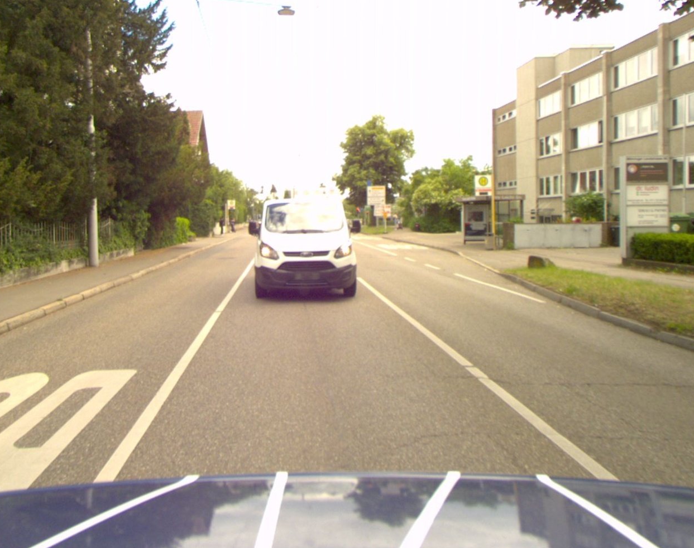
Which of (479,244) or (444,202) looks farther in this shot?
(444,202)

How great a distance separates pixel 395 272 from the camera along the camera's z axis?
16525 millimetres

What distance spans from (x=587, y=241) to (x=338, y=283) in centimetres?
1761

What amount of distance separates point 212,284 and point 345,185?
53958 mm

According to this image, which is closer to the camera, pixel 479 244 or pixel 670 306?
pixel 670 306

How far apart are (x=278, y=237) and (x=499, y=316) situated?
438cm

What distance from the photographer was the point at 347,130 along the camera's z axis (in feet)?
220

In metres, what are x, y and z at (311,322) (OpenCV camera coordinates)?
(-0.63, 0.76, 8.38)

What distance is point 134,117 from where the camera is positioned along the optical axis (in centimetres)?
1683

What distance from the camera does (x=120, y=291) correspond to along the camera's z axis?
12.0 m

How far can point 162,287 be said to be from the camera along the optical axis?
12.6 metres

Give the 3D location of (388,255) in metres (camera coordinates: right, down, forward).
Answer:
(1.75, -0.92, 24.03)

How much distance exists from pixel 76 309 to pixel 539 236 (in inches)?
768

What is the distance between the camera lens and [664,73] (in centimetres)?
2925

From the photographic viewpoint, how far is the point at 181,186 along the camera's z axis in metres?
22.0

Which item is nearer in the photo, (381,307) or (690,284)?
(381,307)

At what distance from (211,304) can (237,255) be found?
40.8 ft

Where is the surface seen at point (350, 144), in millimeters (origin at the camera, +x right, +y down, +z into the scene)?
(122, -16448, 63400)

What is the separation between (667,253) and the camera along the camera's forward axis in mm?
14497

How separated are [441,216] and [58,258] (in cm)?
4412

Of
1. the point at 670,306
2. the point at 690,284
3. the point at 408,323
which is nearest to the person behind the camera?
the point at 408,323

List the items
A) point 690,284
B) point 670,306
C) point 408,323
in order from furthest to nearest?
point 690,284 > point 670,306 > point 408,323

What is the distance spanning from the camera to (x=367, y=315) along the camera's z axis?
30.1 feet
